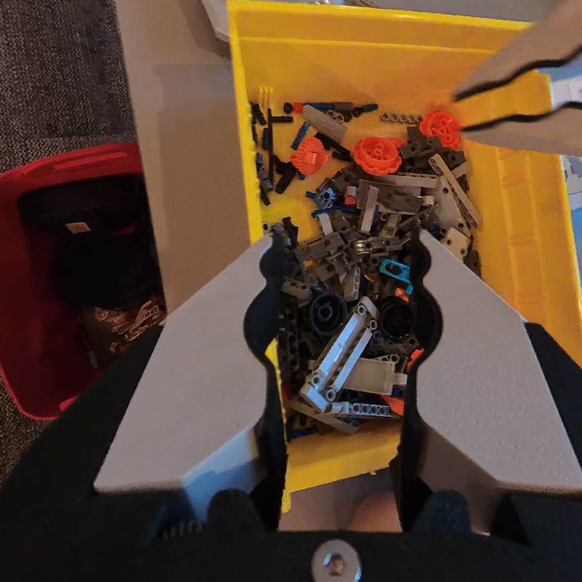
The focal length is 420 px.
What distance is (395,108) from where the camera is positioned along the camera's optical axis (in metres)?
0.35

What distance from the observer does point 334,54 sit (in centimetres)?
27.5

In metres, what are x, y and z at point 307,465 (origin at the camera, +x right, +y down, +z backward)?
(0.015, 0.114, -0.284)

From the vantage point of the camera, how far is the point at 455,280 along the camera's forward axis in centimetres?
10.2

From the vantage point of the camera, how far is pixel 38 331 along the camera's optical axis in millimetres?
837

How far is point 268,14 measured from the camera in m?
0.24

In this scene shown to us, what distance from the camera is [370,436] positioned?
31.0 cm

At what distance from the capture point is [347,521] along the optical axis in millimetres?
336

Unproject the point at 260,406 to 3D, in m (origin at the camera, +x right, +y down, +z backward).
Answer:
(-0.004, 0.020, -0.077)

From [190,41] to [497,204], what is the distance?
0.27 m

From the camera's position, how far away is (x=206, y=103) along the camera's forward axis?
32.9 cm

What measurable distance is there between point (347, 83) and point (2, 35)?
1.02m

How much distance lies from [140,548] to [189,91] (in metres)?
0.33

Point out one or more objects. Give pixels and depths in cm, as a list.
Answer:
- yellow bin (390, 33): 25.7 cm
- desk (173, 125): 32.5 cm
